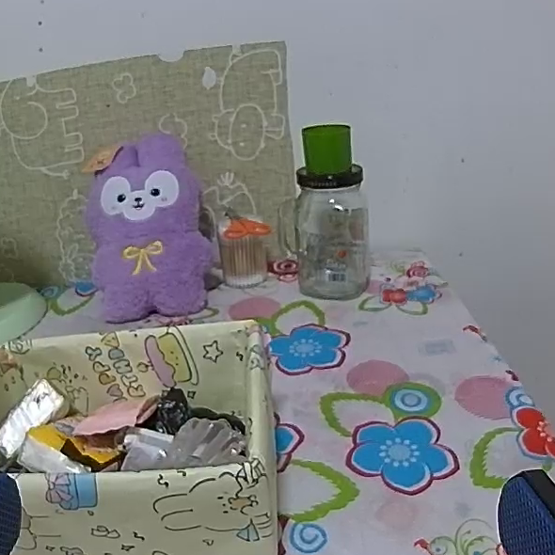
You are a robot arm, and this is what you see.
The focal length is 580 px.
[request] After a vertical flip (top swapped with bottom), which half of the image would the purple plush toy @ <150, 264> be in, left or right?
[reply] Left.
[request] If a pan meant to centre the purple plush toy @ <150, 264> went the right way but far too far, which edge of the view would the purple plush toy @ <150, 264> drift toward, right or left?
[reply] Right.
